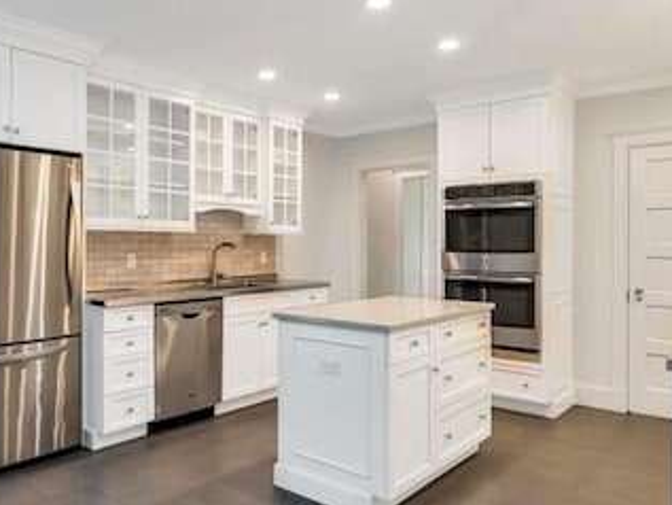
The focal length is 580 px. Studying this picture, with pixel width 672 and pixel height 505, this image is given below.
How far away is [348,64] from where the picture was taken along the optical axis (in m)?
4.13

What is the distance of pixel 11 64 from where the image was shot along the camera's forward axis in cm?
300

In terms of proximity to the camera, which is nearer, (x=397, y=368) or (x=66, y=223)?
(x=397, y=368)

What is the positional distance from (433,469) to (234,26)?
2.66m

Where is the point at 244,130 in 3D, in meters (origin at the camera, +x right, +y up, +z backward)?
(-0.82, 1.07, -4.97)

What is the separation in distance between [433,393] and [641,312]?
2.53 metres

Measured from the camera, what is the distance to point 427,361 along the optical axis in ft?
9.78

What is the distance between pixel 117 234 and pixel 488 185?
2888mm

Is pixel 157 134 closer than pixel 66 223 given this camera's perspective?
No

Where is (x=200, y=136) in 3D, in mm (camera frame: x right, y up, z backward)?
(-1119, 937, -4554)

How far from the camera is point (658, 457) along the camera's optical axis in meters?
3.84

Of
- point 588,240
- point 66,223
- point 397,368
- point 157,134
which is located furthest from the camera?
point 588,240

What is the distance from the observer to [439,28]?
348 cm

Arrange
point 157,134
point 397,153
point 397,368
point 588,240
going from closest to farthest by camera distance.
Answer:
point 397,368 < point 157,134 < point 588,240 < point 397,153

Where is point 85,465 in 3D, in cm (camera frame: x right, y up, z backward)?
(-145, -123, -315)

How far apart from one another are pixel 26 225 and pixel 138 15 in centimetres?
133

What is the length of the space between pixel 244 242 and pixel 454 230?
6.15 feet

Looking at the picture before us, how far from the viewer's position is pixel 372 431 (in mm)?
2713

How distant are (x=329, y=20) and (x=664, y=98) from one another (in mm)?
2795

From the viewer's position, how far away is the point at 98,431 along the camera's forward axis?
3.38 meters

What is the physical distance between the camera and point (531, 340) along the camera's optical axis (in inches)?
180

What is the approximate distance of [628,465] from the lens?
3.67m

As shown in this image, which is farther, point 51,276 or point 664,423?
point 664,423
